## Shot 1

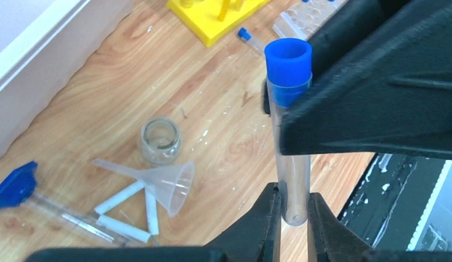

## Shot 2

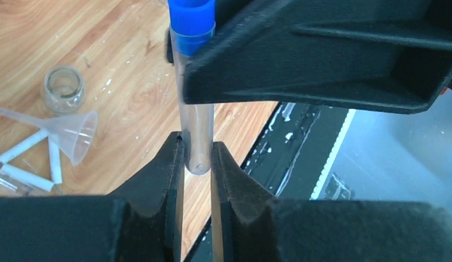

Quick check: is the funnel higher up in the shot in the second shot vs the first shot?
yes
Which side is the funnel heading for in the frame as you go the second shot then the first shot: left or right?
right
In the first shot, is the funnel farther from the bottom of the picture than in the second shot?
no
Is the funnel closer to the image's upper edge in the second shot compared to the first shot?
yes
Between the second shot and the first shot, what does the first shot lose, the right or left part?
right
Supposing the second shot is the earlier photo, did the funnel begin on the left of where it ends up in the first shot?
yes
